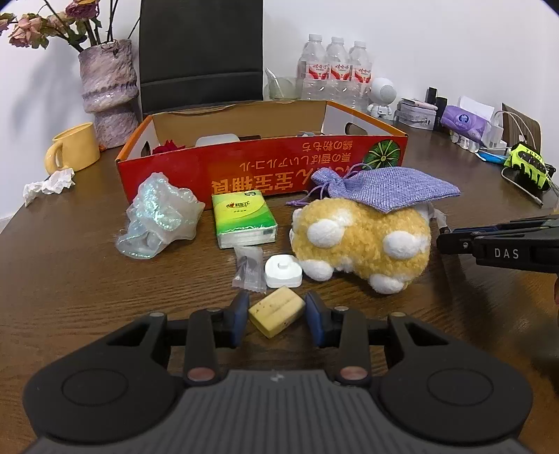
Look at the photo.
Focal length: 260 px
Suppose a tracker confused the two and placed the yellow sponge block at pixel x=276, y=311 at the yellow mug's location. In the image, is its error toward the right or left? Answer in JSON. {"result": "left"}
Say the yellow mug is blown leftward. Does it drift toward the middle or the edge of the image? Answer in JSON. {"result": "the edge"}
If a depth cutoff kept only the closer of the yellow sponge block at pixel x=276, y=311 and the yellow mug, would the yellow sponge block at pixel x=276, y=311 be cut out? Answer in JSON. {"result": "no"}
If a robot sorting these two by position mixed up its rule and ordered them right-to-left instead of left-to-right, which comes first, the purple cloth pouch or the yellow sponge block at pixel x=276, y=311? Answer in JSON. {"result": "the purple cloth pouch"}
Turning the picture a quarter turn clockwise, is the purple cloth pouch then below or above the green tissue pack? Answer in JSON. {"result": "below"}
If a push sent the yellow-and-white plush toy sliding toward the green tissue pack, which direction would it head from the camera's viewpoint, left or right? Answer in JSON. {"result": "left"}
